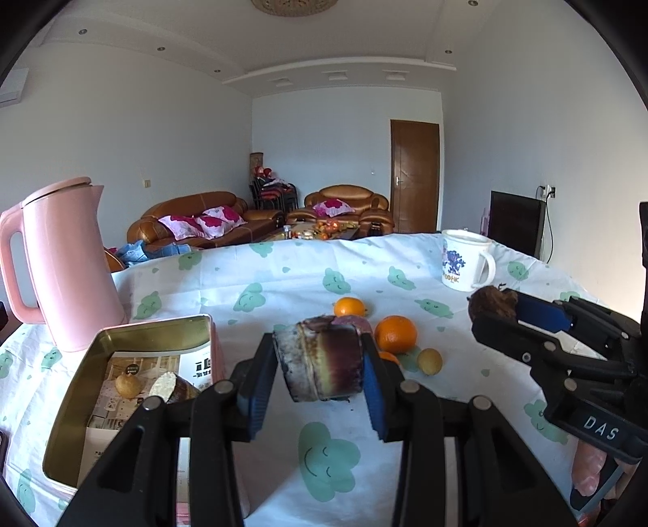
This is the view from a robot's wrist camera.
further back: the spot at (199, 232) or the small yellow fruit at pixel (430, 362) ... the spot at (199, 232)
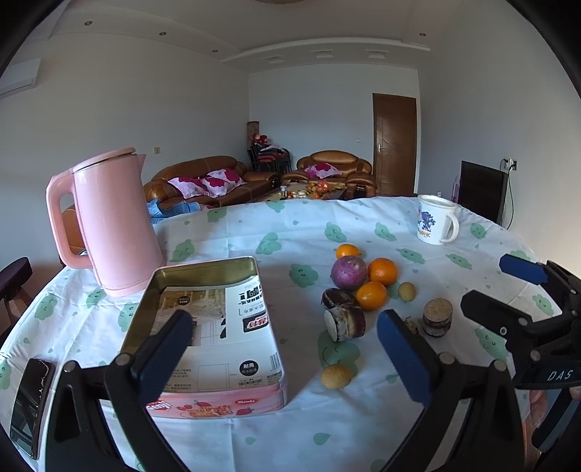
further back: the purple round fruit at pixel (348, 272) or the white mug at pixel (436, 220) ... the white mug
